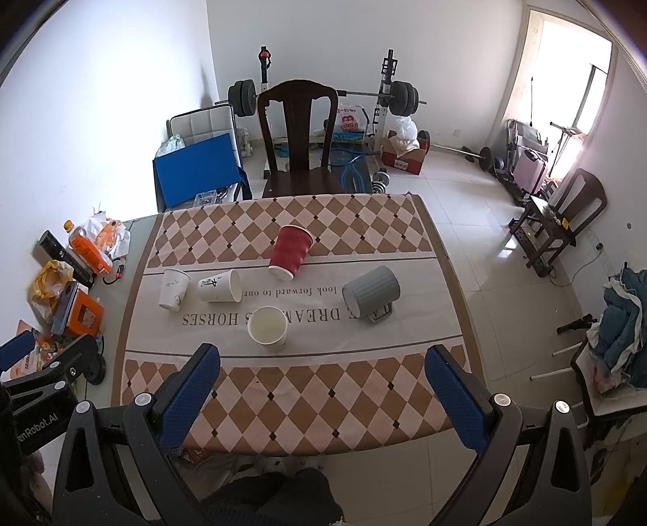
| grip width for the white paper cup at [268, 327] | 78 mm |
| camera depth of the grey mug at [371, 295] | 495 mm |
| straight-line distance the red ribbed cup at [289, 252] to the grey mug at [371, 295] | 206 mm |
